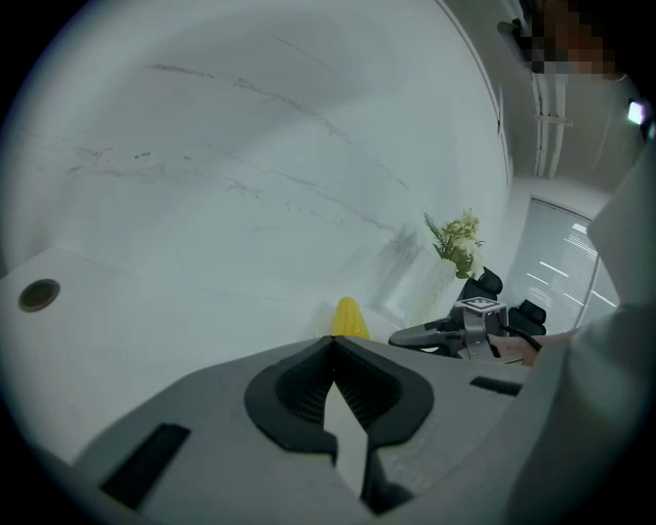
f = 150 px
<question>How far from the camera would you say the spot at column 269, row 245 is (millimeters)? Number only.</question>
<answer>245</answer>
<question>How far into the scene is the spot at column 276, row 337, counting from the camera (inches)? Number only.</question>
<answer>12.4</answer>
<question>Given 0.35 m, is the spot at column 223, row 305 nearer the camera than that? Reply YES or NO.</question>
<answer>YES</answer>
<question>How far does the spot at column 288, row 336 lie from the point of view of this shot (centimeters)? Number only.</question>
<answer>33.1</answer>
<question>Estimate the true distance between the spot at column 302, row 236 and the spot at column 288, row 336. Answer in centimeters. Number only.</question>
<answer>23.3</answer>
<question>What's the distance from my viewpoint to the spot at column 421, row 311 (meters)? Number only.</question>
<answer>0.350</answer>
